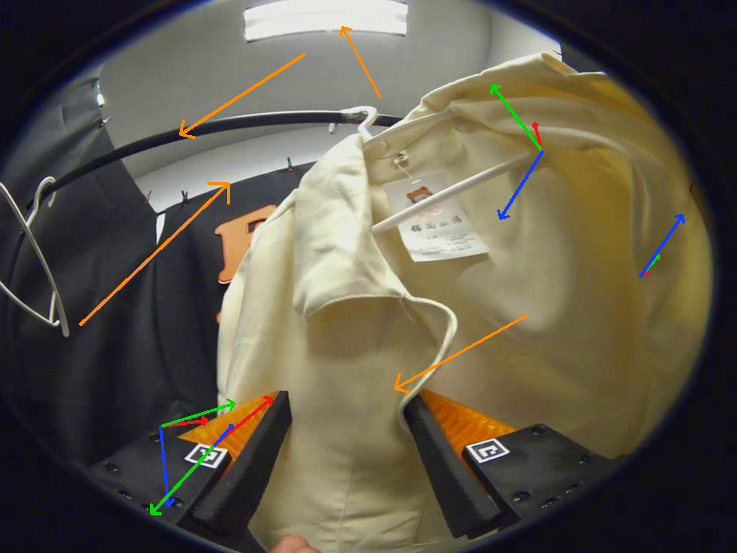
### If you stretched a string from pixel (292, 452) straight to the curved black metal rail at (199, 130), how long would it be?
34.9 centimetres

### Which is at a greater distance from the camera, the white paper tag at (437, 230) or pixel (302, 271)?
The white paper tag at (437, 230)

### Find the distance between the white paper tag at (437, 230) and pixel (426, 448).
15.8 centimetres

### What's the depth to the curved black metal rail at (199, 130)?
18.1 centimetres

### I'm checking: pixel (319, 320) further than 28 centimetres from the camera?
No

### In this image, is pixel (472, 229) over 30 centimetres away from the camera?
No

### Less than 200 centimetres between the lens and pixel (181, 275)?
Yes

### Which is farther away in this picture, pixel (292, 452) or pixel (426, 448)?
Pixel (292, 452)

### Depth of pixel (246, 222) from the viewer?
88.2 centimetres

